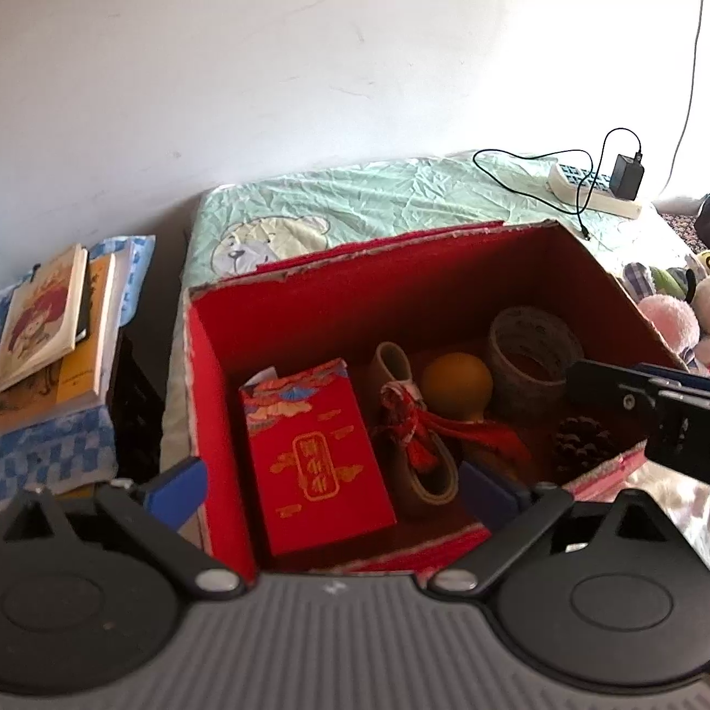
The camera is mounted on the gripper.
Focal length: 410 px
What would you say the width of the red envelope packet at (320, 453) is (cm)? Number only.
8.0

how far away is the orange ball at (456, 382) from the camera in this shot
Give it in cm. Number only.
29.2

depth check: the tape roll at (533, 355) vs the red envelope packet at (320, 453), which is farther
tape roll

What depth would a depth sensor at the camera report for the red tassel at (413, 431) (cm)? Number only.
26.3

How far into the scene is the red cardboard box at (271, 306), counting from the camera (cm)? Number only.
28.0

From this vantage point, how far off is the pinecone at (582, 442) (cm)? Number only.
25.9

